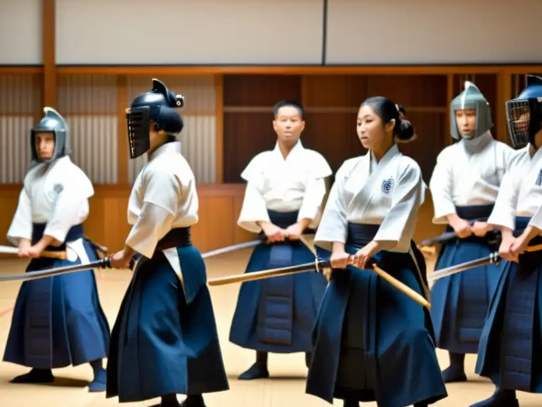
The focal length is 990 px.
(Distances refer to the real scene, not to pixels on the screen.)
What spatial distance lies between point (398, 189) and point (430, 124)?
6.72 metres

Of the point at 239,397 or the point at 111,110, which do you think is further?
the point at 111,110

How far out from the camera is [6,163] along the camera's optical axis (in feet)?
33.0

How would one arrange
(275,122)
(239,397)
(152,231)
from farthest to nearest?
(275,122), (239,397), (152,231)

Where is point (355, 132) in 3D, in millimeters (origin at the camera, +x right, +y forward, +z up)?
(881, 10293, 745)

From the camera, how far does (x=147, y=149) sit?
392cm

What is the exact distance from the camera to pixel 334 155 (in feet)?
34.7

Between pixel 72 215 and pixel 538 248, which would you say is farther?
pixel 72 215

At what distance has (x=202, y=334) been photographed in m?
3.96

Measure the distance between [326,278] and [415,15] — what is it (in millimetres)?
5312

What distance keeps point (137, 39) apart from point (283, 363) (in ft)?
17.6

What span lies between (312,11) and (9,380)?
5964mm

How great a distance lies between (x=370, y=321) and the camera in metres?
3.80

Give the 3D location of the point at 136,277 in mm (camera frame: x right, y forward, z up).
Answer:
(-527, 3885, -291)

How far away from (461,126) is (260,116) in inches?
210

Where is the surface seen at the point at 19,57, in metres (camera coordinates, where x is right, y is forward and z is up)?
(-2.52, 9.93, 1.47)

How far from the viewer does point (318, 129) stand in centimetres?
1054

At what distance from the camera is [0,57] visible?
9.92 metres

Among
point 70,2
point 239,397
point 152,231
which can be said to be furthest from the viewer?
point 70,2

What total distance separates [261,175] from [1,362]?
171 centimetres

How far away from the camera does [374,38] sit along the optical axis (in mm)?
9872

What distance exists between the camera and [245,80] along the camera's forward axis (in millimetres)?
10408

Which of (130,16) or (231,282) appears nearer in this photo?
(231,282)
